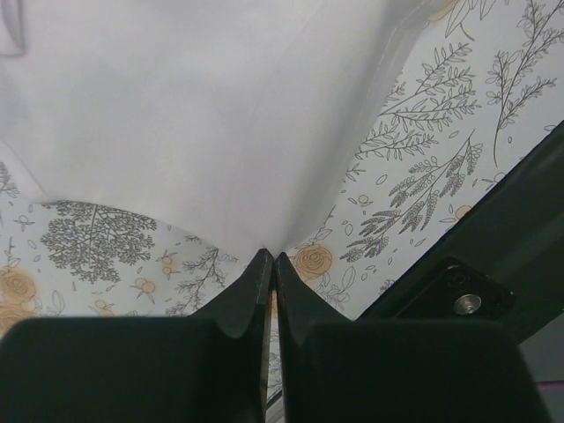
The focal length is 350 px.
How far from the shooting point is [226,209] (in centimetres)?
21.9

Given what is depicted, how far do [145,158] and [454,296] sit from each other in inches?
9.16

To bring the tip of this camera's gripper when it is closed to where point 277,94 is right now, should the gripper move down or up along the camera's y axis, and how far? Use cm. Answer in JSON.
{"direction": "up", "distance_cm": 8.1}

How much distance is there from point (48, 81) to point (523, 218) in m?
0.298

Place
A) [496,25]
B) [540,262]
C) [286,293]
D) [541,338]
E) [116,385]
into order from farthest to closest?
[541,338]
[540,262]
[496,25]
[286,293]
[116,385]

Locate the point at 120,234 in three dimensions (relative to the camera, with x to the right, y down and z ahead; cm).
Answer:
(-10.5, 1.4, 23.3)

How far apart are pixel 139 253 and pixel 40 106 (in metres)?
0.107

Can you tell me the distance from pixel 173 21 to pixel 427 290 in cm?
23.5

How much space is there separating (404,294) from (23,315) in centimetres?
29.8

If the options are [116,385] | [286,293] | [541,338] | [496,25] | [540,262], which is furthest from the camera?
[541,338]

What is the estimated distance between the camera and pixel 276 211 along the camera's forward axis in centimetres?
21.0

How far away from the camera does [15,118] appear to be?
191 millimetres

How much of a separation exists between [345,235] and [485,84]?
117mm

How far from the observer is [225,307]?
3.27 inches

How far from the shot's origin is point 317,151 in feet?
0.624

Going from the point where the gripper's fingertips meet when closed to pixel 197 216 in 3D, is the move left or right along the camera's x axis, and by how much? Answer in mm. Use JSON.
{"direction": "left", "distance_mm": 48}

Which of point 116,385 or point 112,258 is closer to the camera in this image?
point 116,385

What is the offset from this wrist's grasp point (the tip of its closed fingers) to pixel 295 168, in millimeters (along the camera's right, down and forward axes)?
(13, -44, 46)

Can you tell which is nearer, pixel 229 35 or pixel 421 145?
pixel 229 35

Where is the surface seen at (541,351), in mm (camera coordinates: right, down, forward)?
(224, 115, 287)

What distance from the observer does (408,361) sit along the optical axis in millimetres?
31

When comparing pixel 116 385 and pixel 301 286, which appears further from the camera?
pixel 301 286

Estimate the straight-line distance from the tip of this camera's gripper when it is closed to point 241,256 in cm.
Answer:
9.4

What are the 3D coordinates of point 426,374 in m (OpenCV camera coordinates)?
(0.013, 0.014, 0.030)

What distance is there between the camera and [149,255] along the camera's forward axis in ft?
0.790

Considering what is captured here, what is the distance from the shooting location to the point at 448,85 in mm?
185

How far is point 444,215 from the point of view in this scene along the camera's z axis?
0.734 ft
